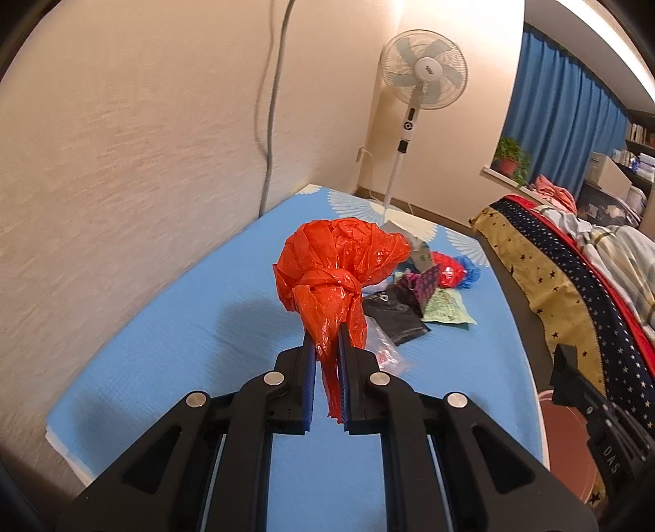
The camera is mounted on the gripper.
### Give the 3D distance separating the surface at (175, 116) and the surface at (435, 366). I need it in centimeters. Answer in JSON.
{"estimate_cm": 36.5}

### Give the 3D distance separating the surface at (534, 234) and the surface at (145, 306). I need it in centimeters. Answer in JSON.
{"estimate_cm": 97.5}

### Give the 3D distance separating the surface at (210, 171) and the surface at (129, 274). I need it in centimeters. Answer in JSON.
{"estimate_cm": 14.6}

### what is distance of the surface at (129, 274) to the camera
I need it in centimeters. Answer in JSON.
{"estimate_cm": 18.4}

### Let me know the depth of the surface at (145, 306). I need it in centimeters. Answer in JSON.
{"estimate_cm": 21.6}

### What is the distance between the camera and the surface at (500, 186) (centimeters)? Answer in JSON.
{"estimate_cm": 130.5}

